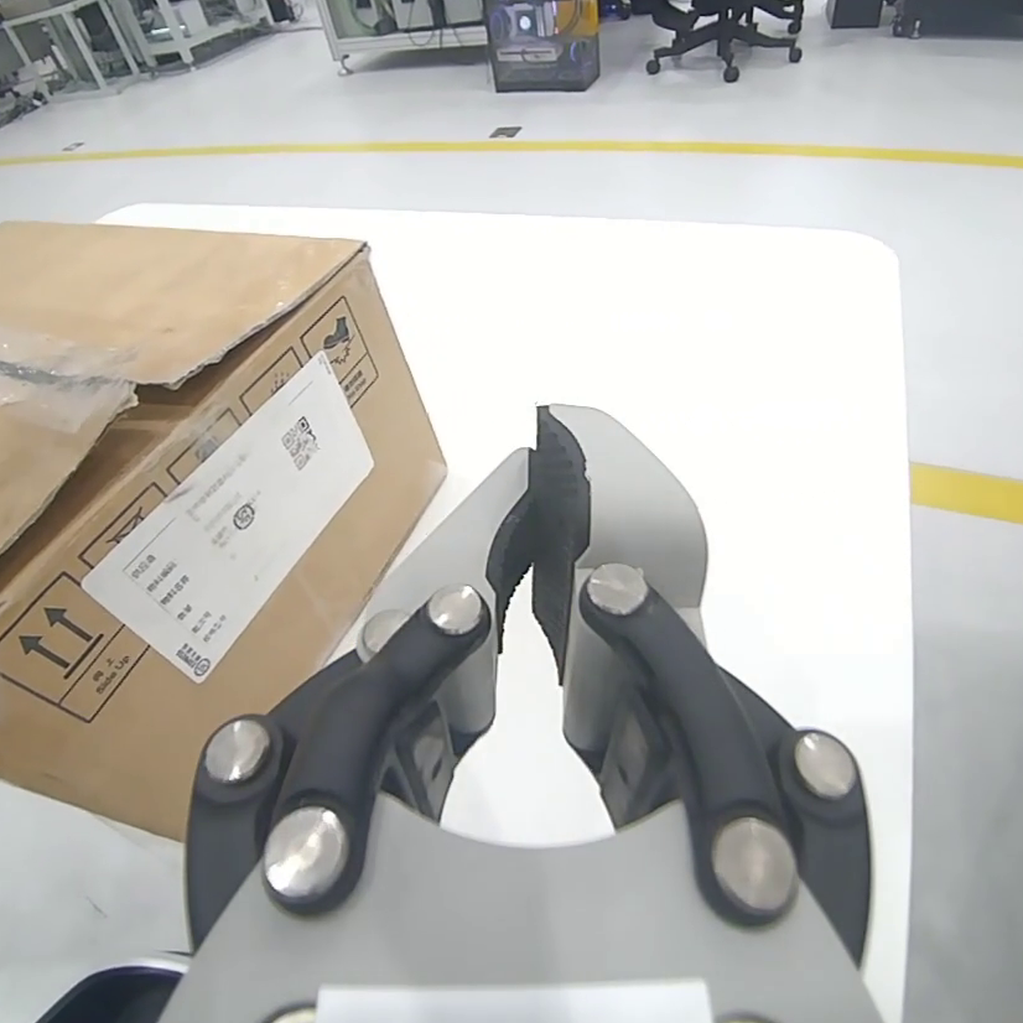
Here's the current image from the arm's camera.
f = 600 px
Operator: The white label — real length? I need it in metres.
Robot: Roughly 0.127 m.
